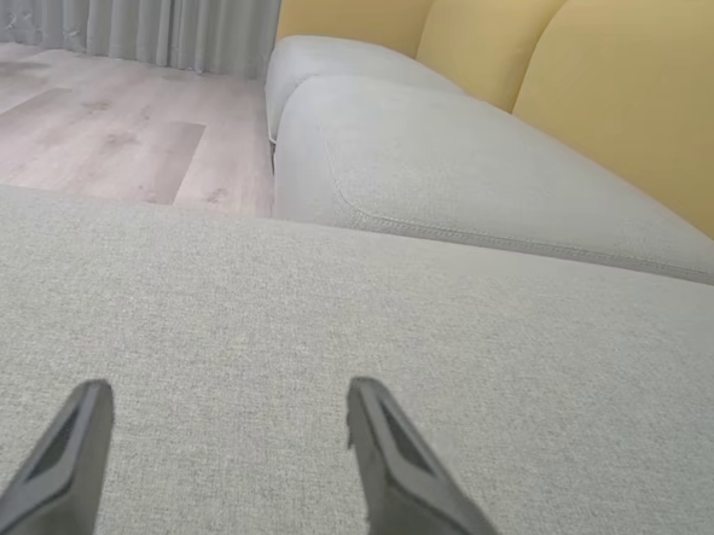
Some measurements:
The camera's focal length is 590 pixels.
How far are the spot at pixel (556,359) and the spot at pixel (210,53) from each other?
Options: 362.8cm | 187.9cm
362.8cm
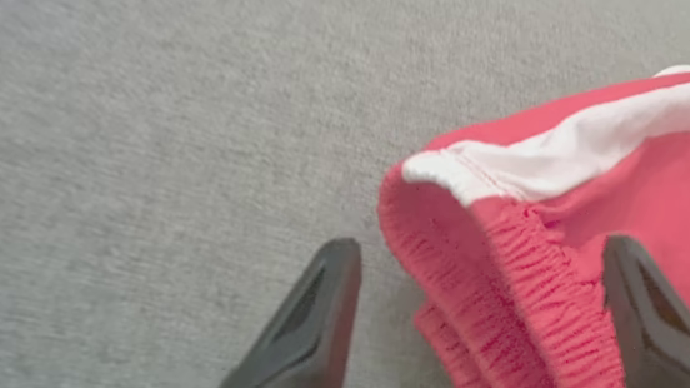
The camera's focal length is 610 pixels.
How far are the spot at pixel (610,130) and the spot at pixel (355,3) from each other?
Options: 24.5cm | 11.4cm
11.4cm
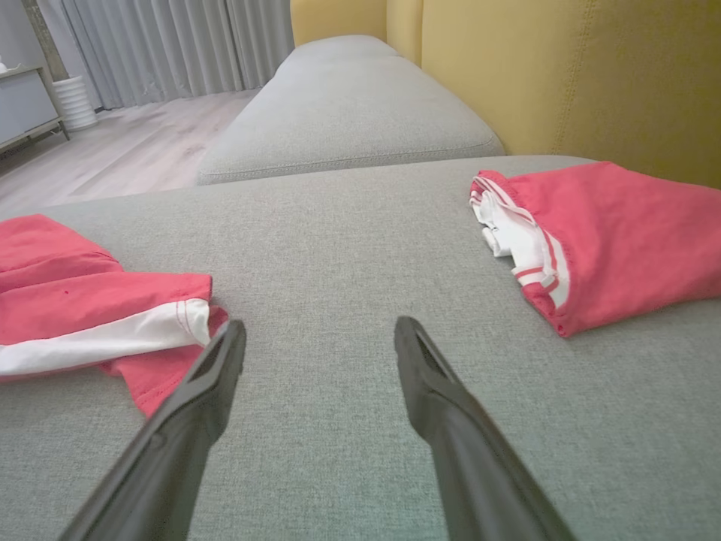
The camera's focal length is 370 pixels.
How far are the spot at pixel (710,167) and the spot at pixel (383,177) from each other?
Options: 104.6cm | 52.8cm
52.8cm
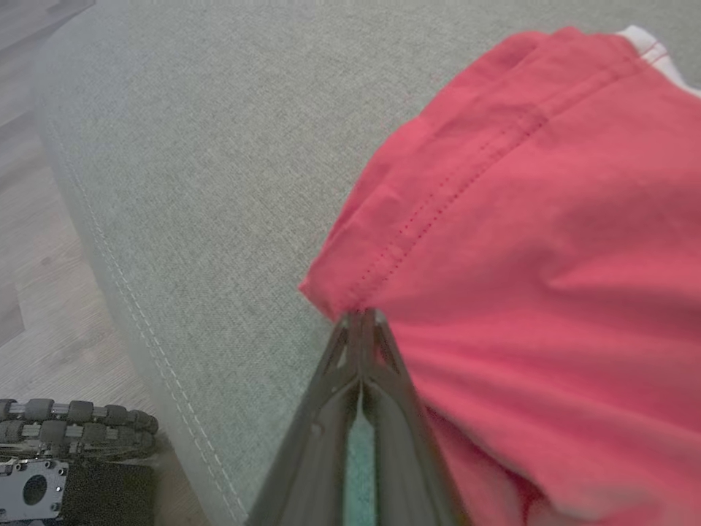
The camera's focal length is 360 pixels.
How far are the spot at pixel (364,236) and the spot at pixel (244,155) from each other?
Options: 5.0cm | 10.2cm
10.2cm
